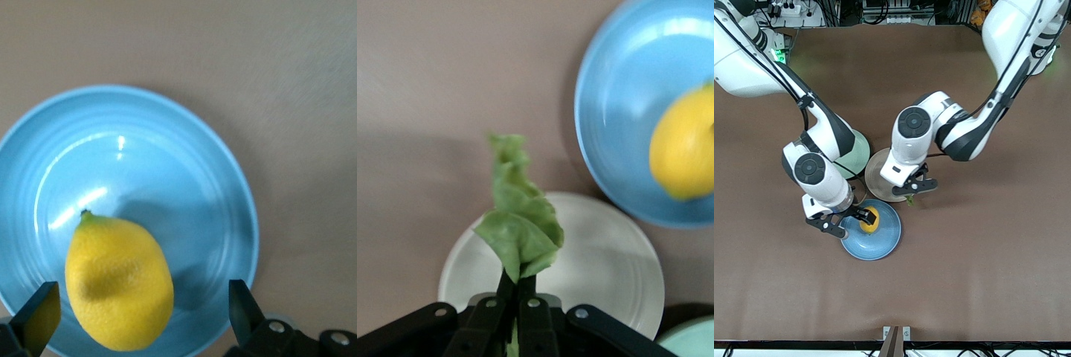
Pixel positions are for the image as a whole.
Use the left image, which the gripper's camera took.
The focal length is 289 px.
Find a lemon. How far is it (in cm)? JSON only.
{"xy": [118, 282], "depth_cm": 15.5}
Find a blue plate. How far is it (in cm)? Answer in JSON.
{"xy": [148, 149], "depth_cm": 19.6}
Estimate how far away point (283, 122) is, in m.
0.188
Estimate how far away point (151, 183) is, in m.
0.202
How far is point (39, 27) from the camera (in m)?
0.211
